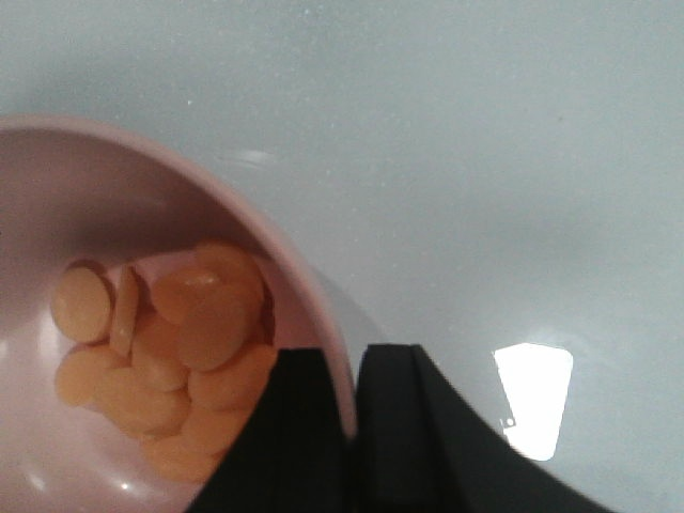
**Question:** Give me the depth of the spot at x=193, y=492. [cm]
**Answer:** 15.3 centimeters

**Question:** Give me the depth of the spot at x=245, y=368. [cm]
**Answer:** 14.6 centimeters

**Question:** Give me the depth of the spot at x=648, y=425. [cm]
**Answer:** 15.6 centimeters

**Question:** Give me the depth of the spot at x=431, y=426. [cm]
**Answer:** 8.3 centimeters

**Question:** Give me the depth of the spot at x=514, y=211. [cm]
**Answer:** 15.4 centimeters

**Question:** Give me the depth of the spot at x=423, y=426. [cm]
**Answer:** 8.5 centimeters

